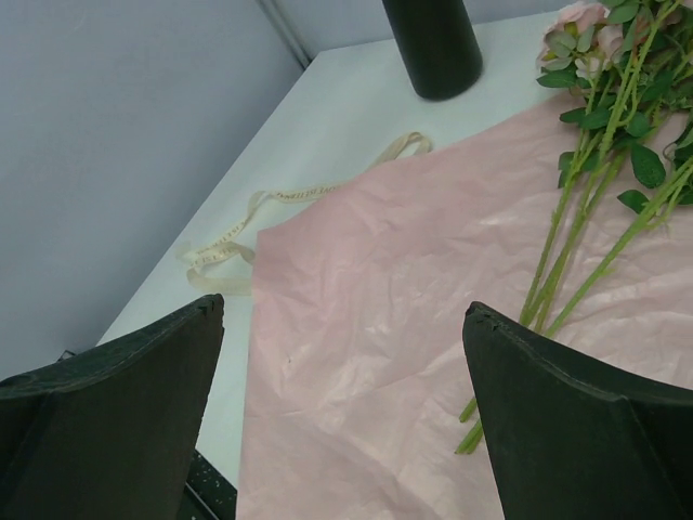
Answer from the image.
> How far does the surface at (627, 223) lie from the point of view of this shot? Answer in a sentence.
The depth is 35.4 centimeters.
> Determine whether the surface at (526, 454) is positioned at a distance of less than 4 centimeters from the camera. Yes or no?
No.
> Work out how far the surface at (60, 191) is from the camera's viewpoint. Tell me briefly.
64.6 centimeters.
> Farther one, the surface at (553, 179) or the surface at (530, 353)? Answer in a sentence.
That would be the surface at (553, 179).
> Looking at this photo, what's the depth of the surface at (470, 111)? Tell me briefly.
Somewhere near 53.9 centimeters.
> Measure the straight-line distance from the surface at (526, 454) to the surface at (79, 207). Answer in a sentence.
I get 75.2 centimeters.
